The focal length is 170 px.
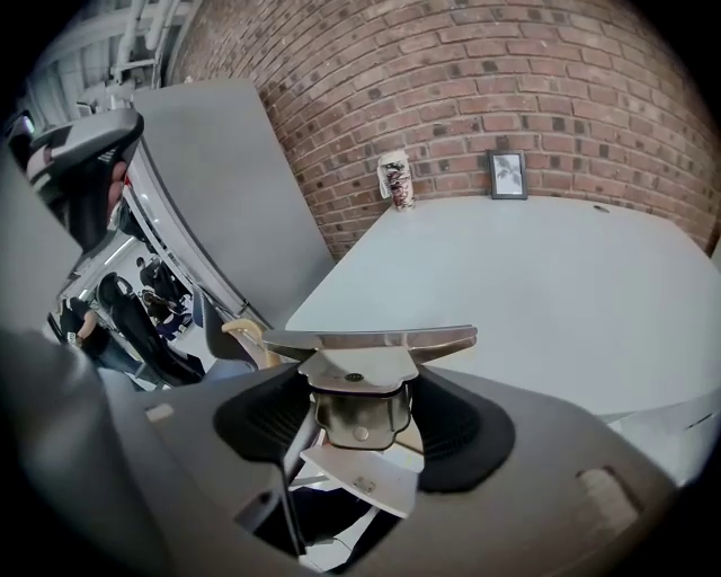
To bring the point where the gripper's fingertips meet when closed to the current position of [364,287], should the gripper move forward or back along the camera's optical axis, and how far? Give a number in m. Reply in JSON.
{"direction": "forward", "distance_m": 0.189}

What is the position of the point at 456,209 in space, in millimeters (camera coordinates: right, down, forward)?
(273, -212, 425)

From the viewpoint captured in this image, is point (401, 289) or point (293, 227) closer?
point (401, 289)

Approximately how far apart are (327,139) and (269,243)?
1.520ft

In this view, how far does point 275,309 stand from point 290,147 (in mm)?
714

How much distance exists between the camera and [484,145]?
13.71 inches

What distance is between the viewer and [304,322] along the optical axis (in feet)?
0.909

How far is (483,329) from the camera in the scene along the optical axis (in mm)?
166

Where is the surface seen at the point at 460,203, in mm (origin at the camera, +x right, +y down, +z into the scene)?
(301, -243, 446)

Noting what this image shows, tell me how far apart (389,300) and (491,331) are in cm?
14.3

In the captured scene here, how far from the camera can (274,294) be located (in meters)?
0.621

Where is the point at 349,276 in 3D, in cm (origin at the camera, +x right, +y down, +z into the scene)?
(-2.3, -1.3, 33.8)

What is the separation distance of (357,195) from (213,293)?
2.105 ft

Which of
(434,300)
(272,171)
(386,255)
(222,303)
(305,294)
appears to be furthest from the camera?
(305,294)

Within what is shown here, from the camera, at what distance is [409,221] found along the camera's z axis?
450 millimetres

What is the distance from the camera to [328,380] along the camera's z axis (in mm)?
69

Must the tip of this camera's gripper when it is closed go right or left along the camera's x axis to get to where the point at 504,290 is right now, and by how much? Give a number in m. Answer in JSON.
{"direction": "right", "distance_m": 0.201}

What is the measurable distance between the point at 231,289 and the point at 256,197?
0.331m

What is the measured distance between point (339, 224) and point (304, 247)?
0.697 ft

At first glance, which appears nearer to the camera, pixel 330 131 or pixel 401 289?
pixel 401 289

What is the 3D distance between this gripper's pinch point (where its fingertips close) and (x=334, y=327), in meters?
0.147

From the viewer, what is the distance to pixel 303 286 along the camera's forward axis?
2.448 ft

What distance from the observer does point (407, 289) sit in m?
0.258

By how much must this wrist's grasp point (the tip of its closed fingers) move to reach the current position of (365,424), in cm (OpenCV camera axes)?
(0.9, 1.4, -4.0)

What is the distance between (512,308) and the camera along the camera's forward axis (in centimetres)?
16.8

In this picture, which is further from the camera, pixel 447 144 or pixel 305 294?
pixel 305 294

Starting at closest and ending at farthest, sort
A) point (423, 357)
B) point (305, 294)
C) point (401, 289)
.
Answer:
point (423, 357)
point (401, 289)
point (305, 294)
